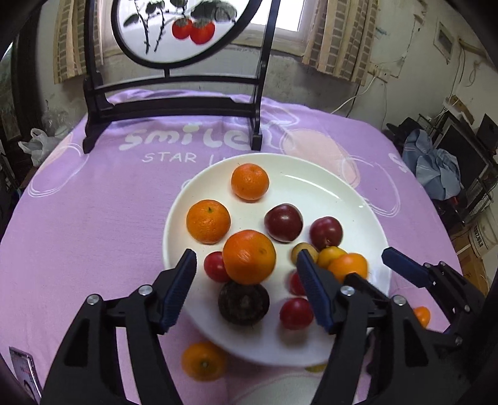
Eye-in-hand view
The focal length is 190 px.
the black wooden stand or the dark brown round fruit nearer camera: the dark brown round fruit
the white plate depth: 26 cm
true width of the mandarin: 4 cm
